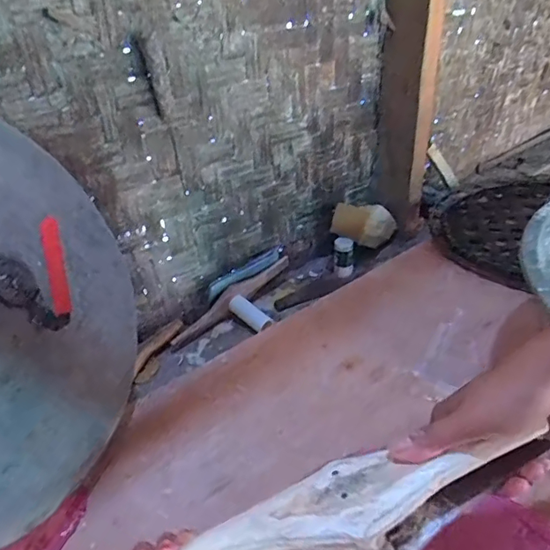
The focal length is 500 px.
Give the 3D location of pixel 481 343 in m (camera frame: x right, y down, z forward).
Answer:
(0.283, 0.094, 0.685)

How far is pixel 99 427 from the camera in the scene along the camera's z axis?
1.736 ft

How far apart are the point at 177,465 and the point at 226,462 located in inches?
2.20

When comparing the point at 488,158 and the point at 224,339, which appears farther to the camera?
the point at 488,158

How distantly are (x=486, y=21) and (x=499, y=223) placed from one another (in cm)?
43.8

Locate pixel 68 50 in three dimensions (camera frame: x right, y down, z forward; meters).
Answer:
(-0.255, -0.276, 0.616)

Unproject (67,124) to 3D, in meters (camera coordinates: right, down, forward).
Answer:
(-0.271, -0.196, 0.653)

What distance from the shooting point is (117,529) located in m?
0.51

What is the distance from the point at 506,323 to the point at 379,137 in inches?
19.14

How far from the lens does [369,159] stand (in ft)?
3.36

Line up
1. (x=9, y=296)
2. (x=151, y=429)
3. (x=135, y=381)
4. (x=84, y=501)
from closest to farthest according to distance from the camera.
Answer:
(x=9, y=296) < (x=84, y=501) < (x=151, y=429) < (x=135, y=381)

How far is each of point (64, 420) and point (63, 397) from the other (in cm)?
2.2

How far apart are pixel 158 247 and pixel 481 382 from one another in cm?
59.0

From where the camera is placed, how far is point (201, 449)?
574mm

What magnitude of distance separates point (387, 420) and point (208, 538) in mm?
317

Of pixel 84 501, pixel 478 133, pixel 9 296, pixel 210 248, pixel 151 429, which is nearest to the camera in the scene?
pixel 9 296

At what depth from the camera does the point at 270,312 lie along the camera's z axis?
907 mm

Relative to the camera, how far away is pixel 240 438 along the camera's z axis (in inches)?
22.97

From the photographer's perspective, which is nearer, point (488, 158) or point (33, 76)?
point (33, 76)

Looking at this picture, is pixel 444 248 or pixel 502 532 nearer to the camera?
pixel 502 532

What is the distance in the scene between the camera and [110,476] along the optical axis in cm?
55.9

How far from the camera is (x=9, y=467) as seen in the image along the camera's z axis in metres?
0.43

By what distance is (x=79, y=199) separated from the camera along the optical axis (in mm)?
590
